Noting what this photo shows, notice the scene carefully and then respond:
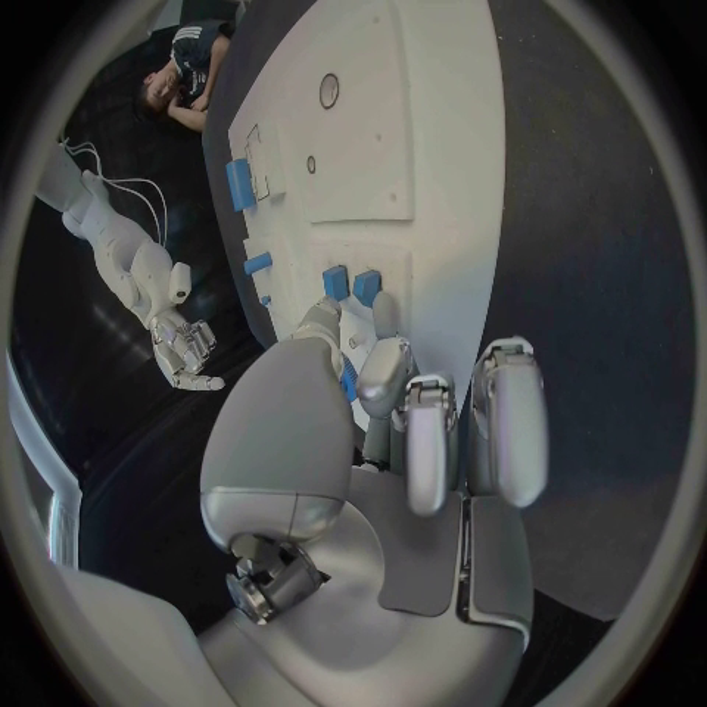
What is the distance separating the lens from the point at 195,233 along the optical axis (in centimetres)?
74.3

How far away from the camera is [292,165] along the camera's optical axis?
0.511ft

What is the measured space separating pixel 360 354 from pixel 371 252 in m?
0.096

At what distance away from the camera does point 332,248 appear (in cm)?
16.3

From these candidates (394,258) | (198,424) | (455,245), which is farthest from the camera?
(198,424)

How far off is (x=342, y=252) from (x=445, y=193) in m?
0.090

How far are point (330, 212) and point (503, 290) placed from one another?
132 millimetres

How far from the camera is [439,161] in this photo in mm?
83

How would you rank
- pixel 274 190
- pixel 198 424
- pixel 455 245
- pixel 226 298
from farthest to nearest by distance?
pixel 226 298
pixel 198 424
pixel 274 190
pixel 455 245

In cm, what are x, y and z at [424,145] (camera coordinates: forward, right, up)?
(8.4, 3.8, 9.3)

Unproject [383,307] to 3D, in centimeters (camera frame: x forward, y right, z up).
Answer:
(12.9, 1.8, 2.5)

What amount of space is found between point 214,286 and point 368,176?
1185mm

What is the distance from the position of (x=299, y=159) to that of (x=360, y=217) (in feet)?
0.269

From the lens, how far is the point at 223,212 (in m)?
0.379

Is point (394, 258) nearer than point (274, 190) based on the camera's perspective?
Yes

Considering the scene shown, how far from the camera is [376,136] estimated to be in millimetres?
92

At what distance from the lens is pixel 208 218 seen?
754 mm

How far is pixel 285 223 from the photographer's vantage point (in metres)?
0.210

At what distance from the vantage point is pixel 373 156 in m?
0.100

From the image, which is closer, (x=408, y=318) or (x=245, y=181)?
(x=408, y=318)

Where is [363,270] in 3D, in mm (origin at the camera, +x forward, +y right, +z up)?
(149, 5, 51)

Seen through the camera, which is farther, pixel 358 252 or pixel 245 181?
pixel 245 181

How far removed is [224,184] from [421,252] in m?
0.447
